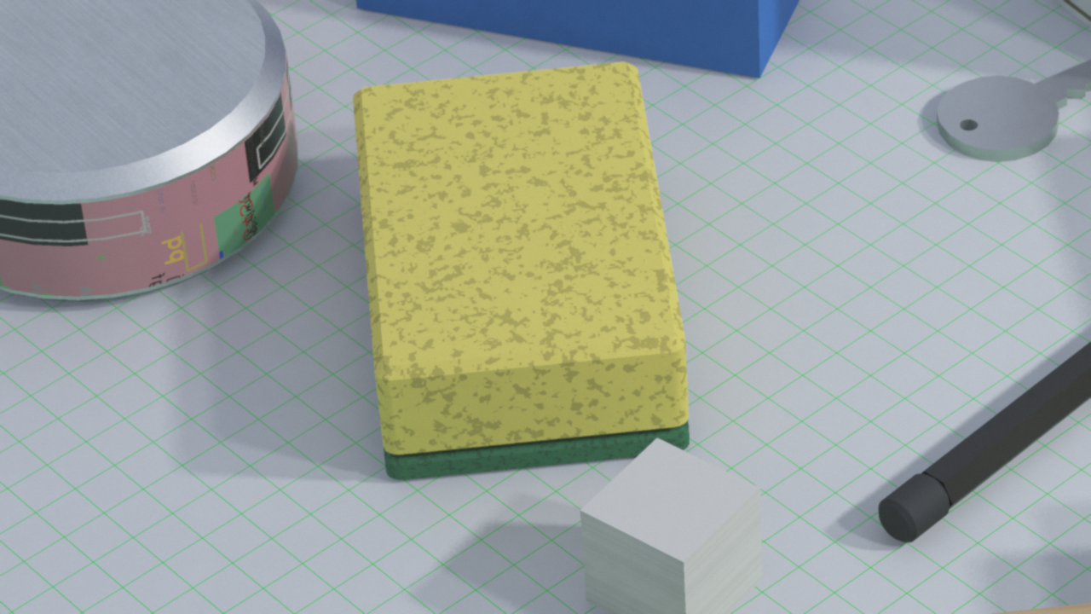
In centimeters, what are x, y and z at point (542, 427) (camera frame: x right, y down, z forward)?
(-0.1, 2.4, 74.3)

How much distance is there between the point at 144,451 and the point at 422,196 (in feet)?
0.252

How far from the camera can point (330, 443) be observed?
0.759 meters

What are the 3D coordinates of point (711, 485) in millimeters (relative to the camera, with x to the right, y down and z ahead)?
(31, 34, 709)

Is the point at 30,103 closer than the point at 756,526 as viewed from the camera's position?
No

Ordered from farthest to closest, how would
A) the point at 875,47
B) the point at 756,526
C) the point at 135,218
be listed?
the point at 875,47, the point at 135,218, the point at 756,526

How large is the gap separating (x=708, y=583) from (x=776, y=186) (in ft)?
0.441

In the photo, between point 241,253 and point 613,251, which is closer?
point 613,251

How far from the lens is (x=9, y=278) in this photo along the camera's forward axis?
791 millimetres

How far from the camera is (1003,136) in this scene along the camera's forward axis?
81.7 cm

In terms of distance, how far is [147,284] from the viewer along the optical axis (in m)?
0.791

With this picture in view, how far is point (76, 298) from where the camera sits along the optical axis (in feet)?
2.596

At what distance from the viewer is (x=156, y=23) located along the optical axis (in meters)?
0.812

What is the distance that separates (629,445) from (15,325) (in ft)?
0.452

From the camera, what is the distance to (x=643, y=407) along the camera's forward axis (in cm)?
74.2

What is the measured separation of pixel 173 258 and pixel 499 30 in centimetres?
11.0

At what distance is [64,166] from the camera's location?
0.776 m
